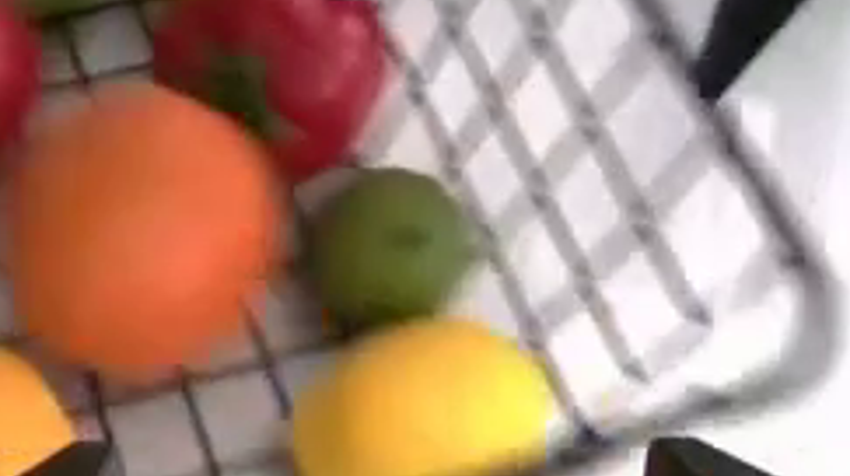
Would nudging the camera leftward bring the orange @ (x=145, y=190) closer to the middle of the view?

Yes.

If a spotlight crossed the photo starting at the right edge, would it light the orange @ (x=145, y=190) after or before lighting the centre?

After.

